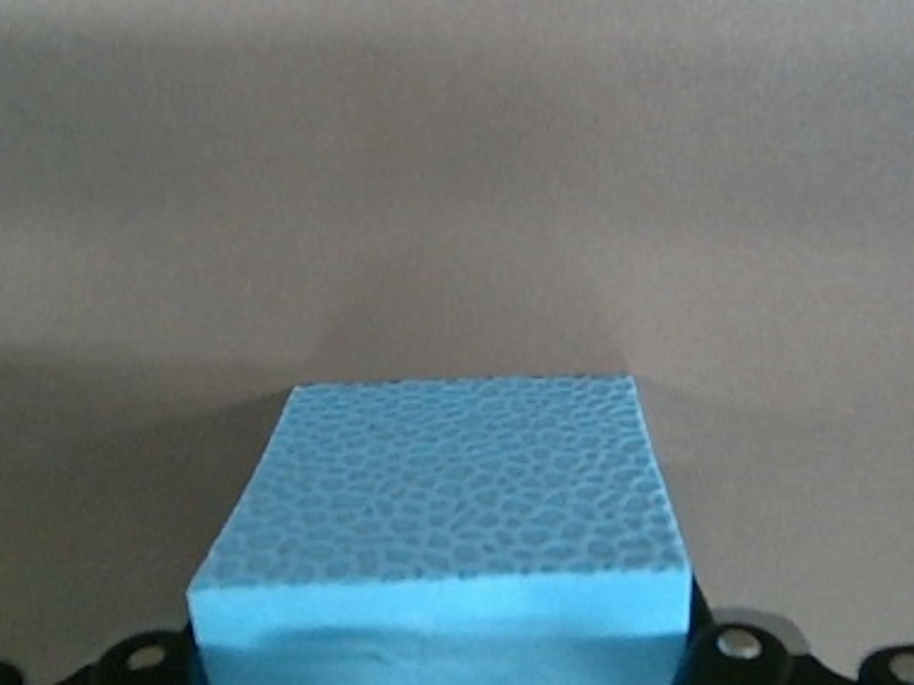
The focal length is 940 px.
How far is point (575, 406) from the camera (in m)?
0.15
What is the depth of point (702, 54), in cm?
15.2
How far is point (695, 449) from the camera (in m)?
0.17
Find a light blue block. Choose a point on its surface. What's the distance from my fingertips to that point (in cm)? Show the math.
Where the fingertips would meet: pixel (465, 555), depth ≈ 16.4 cm
Light blue block: pixel (442, 584), depth ≈ 10.4 cm
Ahead = object depth - fingertip depth = 10.4 - 16.4 = -6.0 cm
Right of the fingertips ≈ 0.1 cm
Down from the fingertips ≈ -1.8 cm
Distance = sqrt(ahead^2 + right^2 + down^2) = sqrt((-6.0)^2 + 0.1^2 + (-1.8)^2) = 6.3 cm
